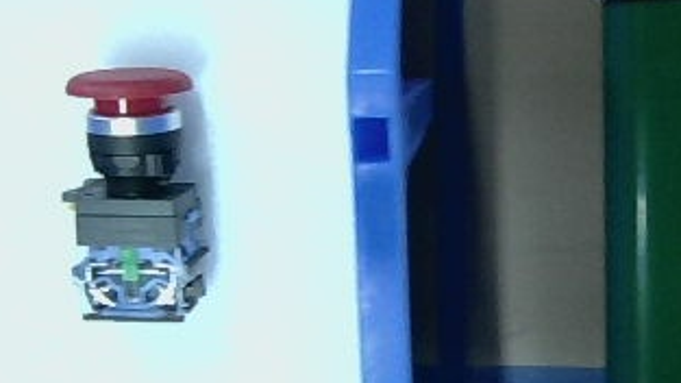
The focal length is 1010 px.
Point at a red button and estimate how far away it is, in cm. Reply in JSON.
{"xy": [125, 92], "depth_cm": 30.2}
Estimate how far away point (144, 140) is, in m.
0.309
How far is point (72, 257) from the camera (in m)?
0.346
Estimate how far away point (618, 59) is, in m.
0.294
